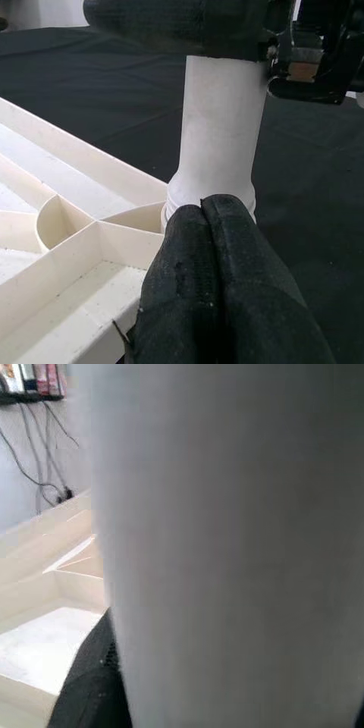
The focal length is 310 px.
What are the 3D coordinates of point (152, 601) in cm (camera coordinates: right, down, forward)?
(-0.5, 1.0, 5.4)

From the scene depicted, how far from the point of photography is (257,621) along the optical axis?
0.051 meters

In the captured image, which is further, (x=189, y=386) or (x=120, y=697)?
(x=120, y=697)

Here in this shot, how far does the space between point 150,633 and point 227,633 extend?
0.014m

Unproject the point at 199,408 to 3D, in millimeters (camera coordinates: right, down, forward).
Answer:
(2, -18, 39)

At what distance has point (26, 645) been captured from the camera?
237 mm

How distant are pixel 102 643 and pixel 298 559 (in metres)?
0.047

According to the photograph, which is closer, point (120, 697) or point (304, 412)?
point (304, 412)

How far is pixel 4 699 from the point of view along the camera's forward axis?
0.182 m

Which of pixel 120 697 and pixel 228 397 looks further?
pixel 120 697

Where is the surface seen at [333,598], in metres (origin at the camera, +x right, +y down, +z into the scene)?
(0.025, 0.009, 0.051)

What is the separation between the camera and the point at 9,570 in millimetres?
294

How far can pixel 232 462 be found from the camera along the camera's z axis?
41mm

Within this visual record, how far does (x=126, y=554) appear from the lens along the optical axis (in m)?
0.052

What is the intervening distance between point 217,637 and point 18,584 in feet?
0.961

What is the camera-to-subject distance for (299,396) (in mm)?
37

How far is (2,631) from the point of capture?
25.1 centimetres

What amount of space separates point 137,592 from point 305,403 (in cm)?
3.9

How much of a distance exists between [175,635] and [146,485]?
0.027 meters

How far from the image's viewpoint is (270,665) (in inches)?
2.16

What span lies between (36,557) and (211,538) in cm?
29.7
